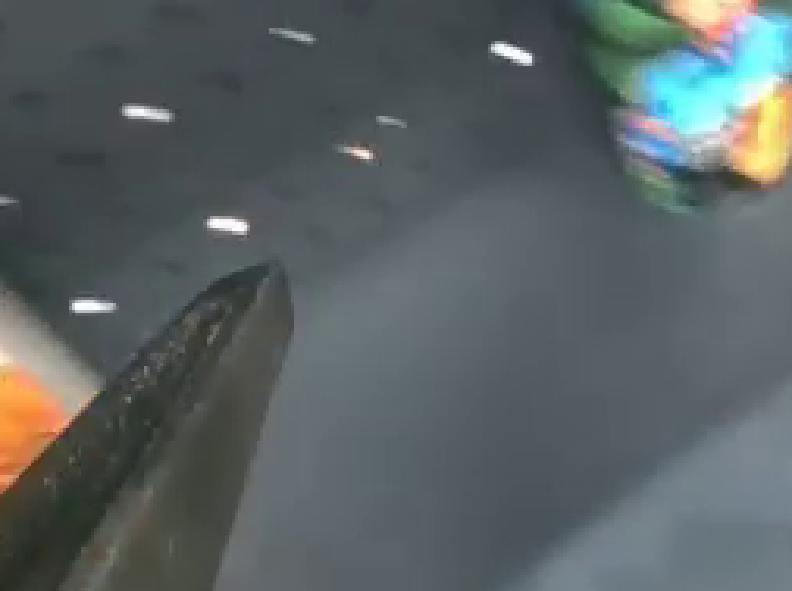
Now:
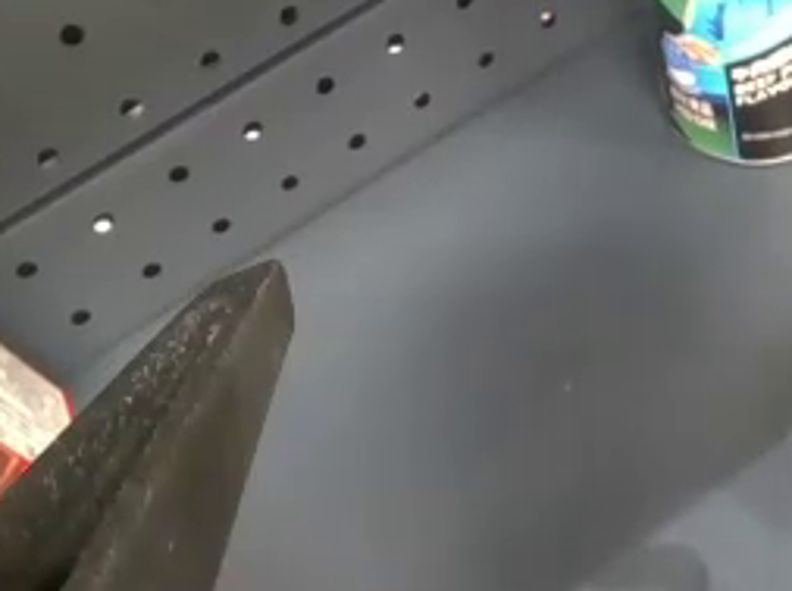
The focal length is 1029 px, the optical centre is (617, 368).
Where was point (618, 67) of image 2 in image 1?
[587, 142]
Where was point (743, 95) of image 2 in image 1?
[690, 160]
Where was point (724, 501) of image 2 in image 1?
[677, 484]
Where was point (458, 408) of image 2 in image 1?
[461, 416]
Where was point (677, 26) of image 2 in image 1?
[634, 106]
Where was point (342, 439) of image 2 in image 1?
[365, 444]
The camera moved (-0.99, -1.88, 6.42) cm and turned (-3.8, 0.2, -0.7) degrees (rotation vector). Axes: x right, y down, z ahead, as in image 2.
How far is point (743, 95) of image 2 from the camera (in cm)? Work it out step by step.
Same point in image 1: (690, 160)
Lens distortion: small
Corrected for the turn = (690, 160) rotated by (3.8, -0.2, 0.7) degrees = (691, 89)
Parallax in x = 691 - 743 = -52 px
Pixels from centre = 691 - 617 = 74 px
Depth = (focal length * move right - pixels from centre * move ahead) / parallax = (1029 * (-0.99) - 74 * 6.42) / (-52) = (-1018.71 - 475.08) / (-52) = -1493.79 / (-52) = 28.7 cm
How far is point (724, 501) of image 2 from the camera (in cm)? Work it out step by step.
Same point in image 1: (677, 484)
Lens distortion: small
Corrected for the turn = (677, 484) rotated by (3.8, -0.2, 0.7) degrees = (672, 416)
Parallax in y = 416 - 501 = -85 px
Pixels from centre = 416 - 368 = 48 px
Depth = (focal length * move down - pixels from centre * move ahead) / parallax = (1029 * (-1.88) - 48 * 6.42) / (-85) = (-1934.52 - 308.16) / (-85) = -2242.68 / (-85) = 26.4 cm
